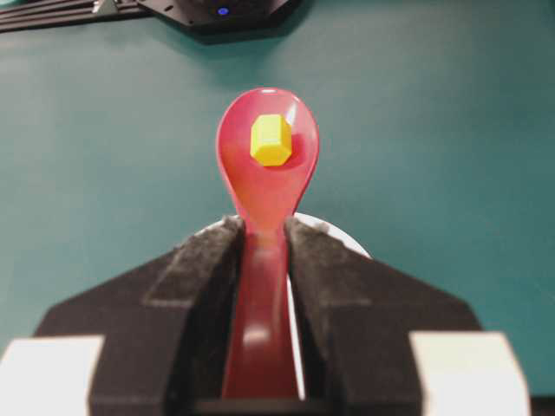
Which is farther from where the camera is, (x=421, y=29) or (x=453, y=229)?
(x=421, y=29)

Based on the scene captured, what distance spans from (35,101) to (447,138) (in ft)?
1.341

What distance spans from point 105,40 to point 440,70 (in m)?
0.368

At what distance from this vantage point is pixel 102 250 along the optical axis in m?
0.459

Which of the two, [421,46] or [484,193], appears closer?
[484,193]

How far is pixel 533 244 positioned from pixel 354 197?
0.144 metres

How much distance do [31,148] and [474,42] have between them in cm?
46.0

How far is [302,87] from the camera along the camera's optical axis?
0.565 metres

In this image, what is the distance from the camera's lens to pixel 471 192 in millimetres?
470

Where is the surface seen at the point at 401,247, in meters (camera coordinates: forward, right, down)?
(0.441, 0.100, 0.025)

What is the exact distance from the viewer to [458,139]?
1.667 ft

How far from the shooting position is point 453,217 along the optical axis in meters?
0.456

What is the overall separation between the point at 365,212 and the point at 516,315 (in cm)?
13.8

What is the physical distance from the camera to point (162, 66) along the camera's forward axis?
0.599 metres

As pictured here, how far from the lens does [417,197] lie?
47.1 cm

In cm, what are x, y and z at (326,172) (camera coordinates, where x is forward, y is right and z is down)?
(49.5, 4.6, -3.8)

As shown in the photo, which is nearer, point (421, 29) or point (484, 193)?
point (484, 193)

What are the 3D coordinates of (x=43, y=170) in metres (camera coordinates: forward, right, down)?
(0.517, -0.211, -0.042)

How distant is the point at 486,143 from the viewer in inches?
19.82

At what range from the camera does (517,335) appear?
1.278ft

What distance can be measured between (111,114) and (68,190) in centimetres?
9.9
